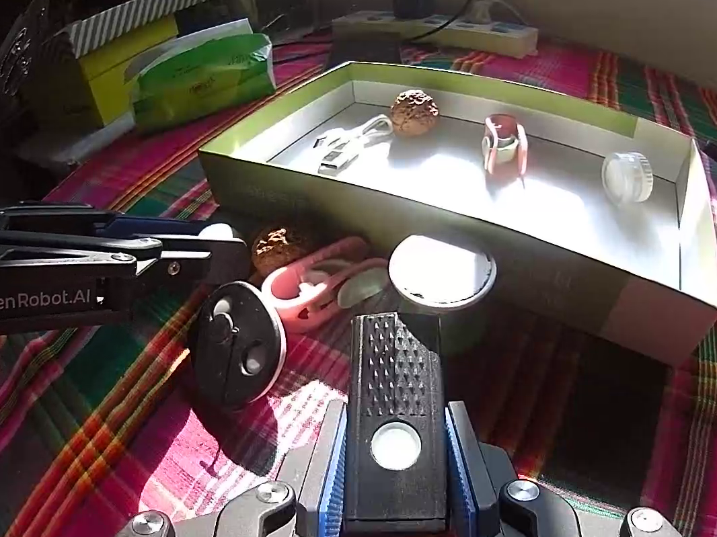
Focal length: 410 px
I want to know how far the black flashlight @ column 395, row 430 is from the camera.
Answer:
105 mm.
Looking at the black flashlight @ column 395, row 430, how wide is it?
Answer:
26 mm.
